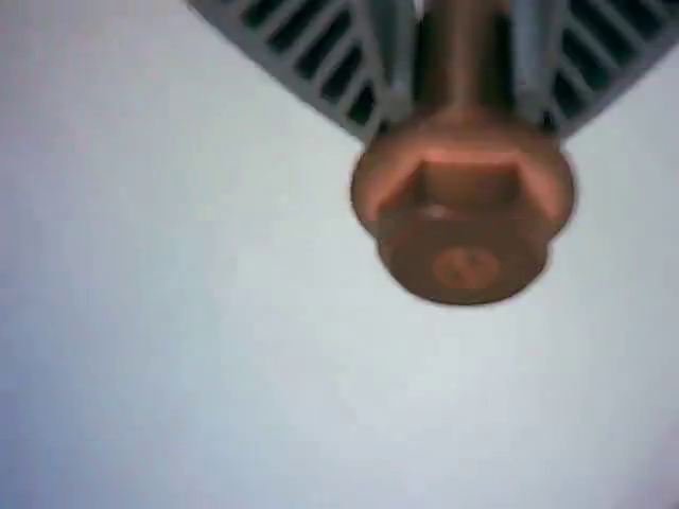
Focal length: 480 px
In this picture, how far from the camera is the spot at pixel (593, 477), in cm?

~24.3cm

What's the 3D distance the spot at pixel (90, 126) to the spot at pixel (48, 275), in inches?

~4.1in

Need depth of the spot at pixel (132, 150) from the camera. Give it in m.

~0.301m

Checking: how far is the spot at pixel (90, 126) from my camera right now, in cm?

~30.7cm

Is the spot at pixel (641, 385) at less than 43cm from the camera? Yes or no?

yes

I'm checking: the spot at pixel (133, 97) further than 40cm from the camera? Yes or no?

no

